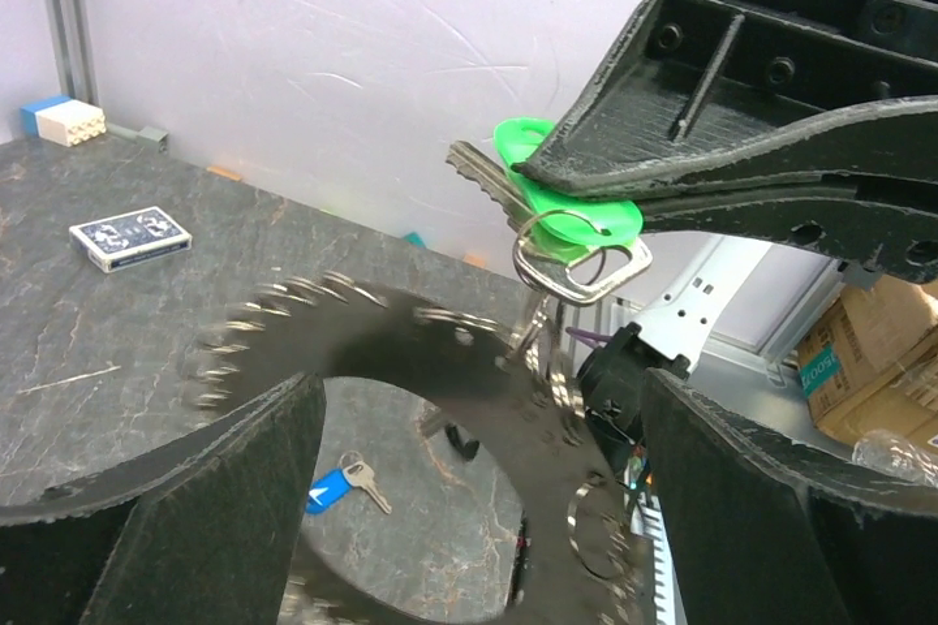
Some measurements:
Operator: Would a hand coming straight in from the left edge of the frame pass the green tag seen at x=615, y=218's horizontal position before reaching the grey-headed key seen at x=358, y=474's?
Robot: no
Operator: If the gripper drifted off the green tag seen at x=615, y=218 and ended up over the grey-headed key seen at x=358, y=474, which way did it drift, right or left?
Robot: left
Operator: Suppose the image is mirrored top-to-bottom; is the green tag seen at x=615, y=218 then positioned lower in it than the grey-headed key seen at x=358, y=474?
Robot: yes
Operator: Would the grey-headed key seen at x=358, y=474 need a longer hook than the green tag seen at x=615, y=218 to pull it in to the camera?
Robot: yes
